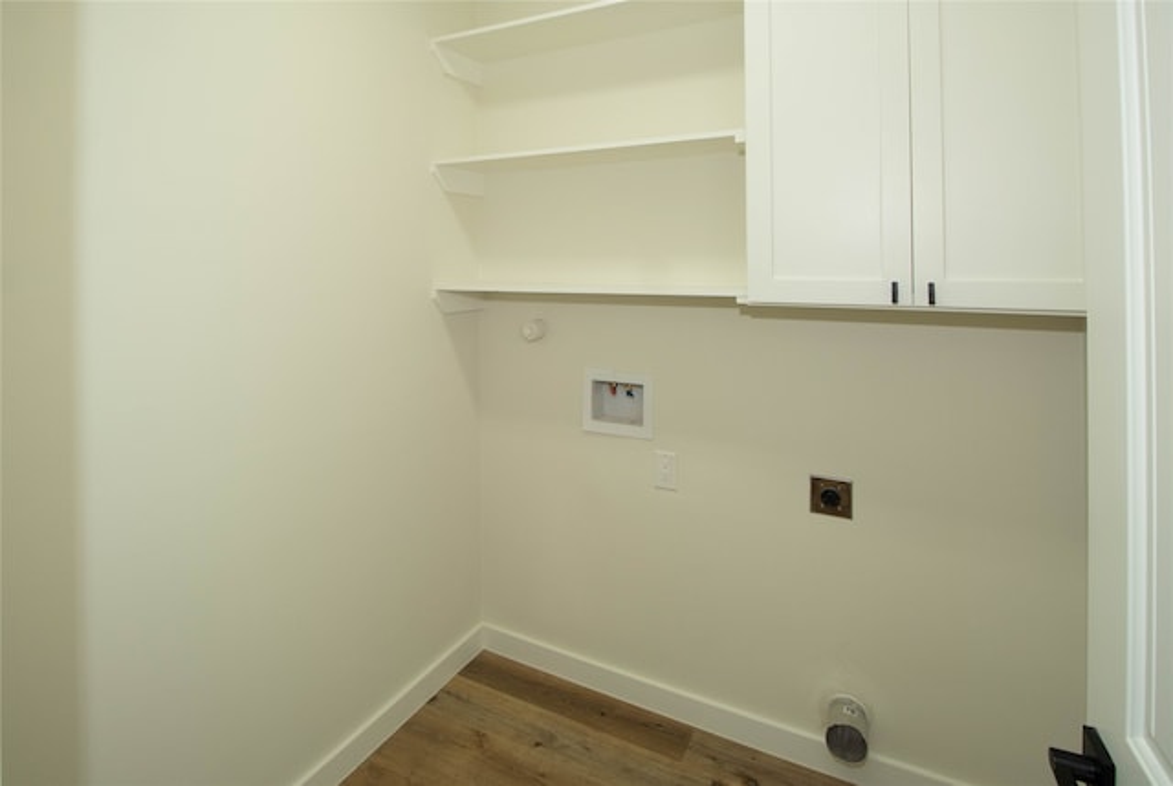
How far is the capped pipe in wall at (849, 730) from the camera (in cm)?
173.5
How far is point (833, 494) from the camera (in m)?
1.78
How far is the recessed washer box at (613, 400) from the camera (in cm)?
210.9
